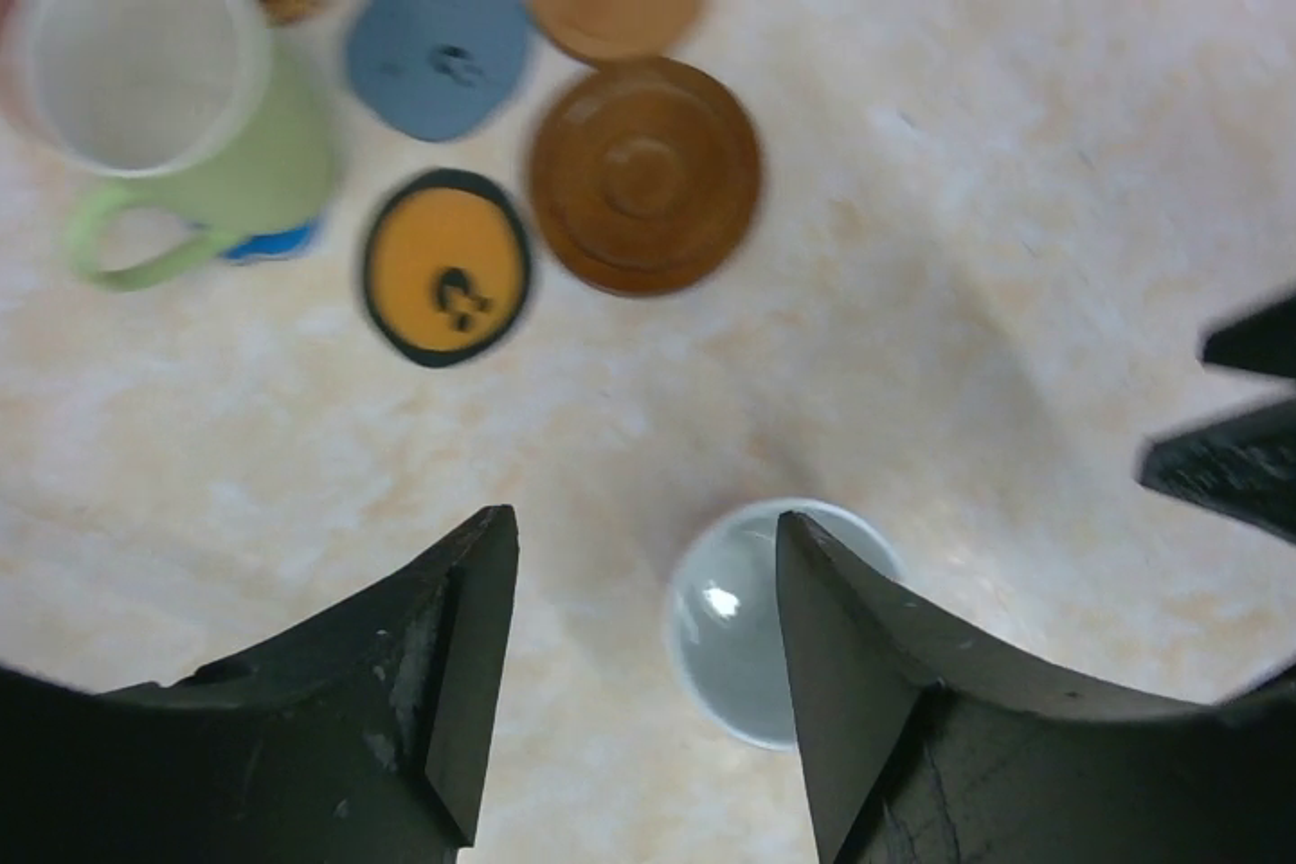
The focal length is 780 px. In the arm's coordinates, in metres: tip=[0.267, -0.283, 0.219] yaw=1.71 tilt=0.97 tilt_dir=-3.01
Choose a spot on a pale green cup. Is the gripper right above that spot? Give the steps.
Pale green cup: pixel (179, 103)
Going straight down, the gripper lands at: (636, 519)
Offset right in the image ≈ -0.177 m
Offset up in the image ≈ 0.160 m
Image right, in the arm's axes = (cos(yaw), sin(yaw)) = (cos(1.71), sin(1.71)) = (-0.139, 0.990)
Image up, in the arm's axes = (-sin(yaw), cos(yaw)) = (-0.990, -0.139)
Move = offset right · image right + offset up · image up = -0.177 · (-0.139, 0.990) + 0.160 · (-0.990, -0.139) = (-0.134, -0.197) m
Target = tip + move = (0.267, -0.283) + (-0.134, -0.197) = (0.133, -0.480) m
Distance to move = √((-0.134)² + (-0.197)²) = 0.238 m
Lined up (within 0.02 m)? 0.238 ≥ 0.02, so no
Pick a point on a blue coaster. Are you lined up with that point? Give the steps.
Blue coaster: pixel (438, 53)
Going straight down, the gripper lands at: (636, 519)
Offset right in the image ≈ -0.093 m
Offset up in the image ≈ 0.217 m
Image right, in the arm's axes = (cos(yaw), sin(yaw)) = (cos(1.71), sin(1.71)) = (-0.139, 0.990)
Image up, in the arm's axes = (-sin(yaw), cos(yaw)) = (-0.990, -0.139)
Move = offset right · image right + offset up · image up = -0.093 · (-0.139, 0.990) + 0.217 · (-0.990, -0.139) = (-0.202, -0.122) m
Target = tip + move = (0.267, -0.283) + (-0.202, -0.122) = (0.065, -0.405) m
Distance to move = √((-0.202)² + (-0.122)²) = 0.236 m
Lined up (within 0.02 m)? 0.236 ≥ 0.02, so no
